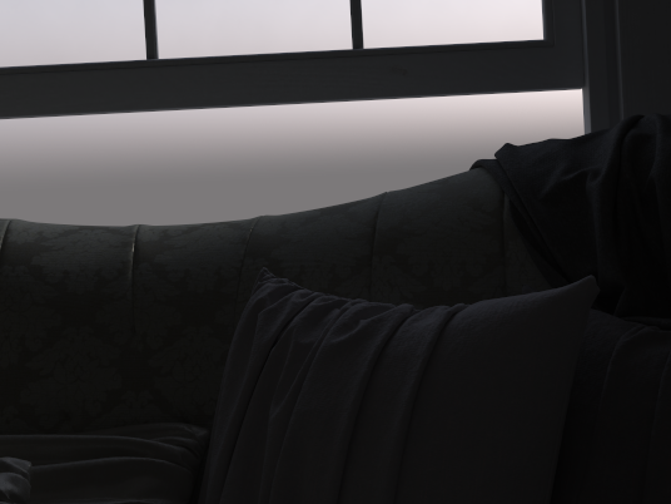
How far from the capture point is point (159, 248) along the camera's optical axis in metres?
1.82

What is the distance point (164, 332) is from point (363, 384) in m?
0.47

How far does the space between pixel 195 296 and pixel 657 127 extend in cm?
75

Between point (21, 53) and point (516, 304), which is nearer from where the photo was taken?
point (516, 304)

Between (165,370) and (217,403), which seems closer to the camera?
(217,403)

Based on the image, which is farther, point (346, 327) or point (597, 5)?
point (597, 5)

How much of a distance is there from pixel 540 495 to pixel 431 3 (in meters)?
1.27

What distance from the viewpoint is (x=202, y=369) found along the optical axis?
1.69 m

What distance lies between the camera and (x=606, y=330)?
1421 millimetres

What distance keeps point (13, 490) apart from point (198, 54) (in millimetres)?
1152

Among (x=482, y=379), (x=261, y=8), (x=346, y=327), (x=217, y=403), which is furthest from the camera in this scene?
(x=261, y=8)

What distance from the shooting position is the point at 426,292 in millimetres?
1659

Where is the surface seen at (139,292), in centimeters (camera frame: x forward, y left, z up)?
(176, 30, -6)

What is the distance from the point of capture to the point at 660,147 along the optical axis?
1592 millimetres

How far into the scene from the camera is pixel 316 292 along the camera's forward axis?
1564 millimetres

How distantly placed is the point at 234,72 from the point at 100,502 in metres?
1.05

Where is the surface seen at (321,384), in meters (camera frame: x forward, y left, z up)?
(1.39, 0.02, -0.16)

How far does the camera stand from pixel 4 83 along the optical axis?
2353 millimetres

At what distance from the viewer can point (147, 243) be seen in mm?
1830

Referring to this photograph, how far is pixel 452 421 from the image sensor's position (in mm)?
1295

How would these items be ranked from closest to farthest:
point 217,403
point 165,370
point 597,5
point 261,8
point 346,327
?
point 346,327, point 217,403, point 165,370, point 597,5, point 261,8

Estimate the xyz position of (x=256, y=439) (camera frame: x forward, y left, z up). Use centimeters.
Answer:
(145, 10, -24)

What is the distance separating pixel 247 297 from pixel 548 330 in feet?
1.85
